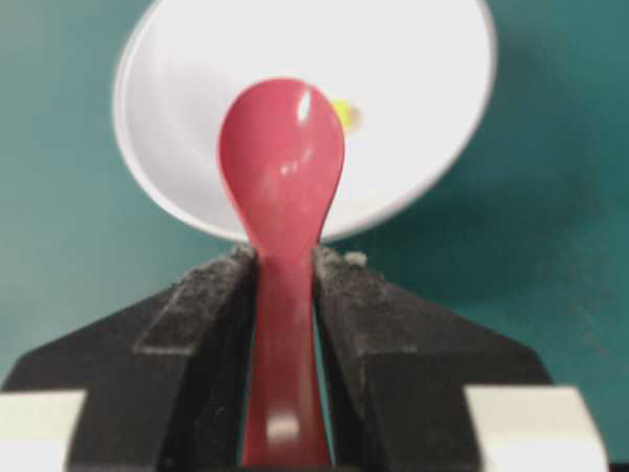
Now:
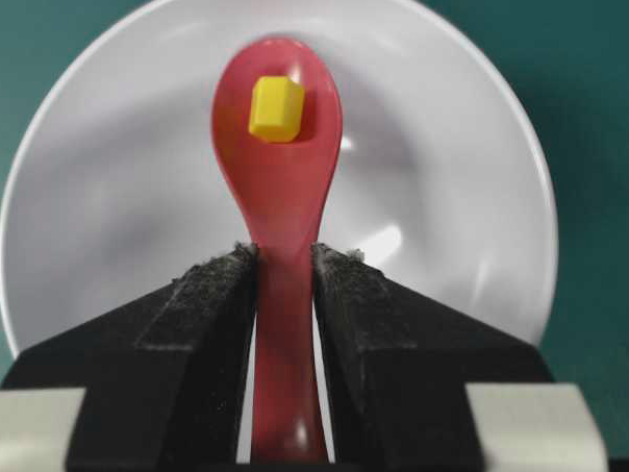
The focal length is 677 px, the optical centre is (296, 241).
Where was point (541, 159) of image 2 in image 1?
[482, 7]
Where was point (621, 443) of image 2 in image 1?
[568, 254]
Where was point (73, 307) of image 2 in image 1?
[159, 129]
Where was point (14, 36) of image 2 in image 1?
[119, 7]
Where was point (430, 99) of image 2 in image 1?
[412, 0]
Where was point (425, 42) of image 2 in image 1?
out of view
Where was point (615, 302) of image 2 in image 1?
[560, 158]
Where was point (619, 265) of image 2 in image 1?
[561, 133]
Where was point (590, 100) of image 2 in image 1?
[535, 27]
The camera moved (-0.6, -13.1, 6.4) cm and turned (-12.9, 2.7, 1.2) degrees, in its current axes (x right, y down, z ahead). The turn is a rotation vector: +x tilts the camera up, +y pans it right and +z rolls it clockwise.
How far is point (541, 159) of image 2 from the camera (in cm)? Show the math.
In image 1: (482, 7)
Lens distortion: small
Without the rotation = (482, 7) rotated by (12.9, -2.7, -1.2) degrees = (460, -181)
Shift in y = -181 - 159 = -340 px
Pixels from centre = -181 - 241 = -422 px
Depth = (focal length · move down - pixels from centre · move ahead) / shift = (677 · (-13.1) - (-422) · 6.4) / (-340) = (-8868.7 - (-2700.8)) / (-340) = -6167.9 / (-340) = 18.1 cm
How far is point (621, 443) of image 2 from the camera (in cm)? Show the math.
In image 1: (568, 254)
Lens distortion: small
Without the rotation = (568, 254) rotated by (12.9, -2.7, -1.2) degrees = (536, 95)
Shift in y = 95 - 443 = -348 px
Pixels from centre = 95 - 241 = -146 px
Depth = (focal length · move down - pixels from centre · move ahead) / shift = (677 · (-13.1) - (-146) · 6.4) / (-348) = (-8868.7 - (-934.4)) / (-348) = -7934.3 / (-348) = 22.8 cm
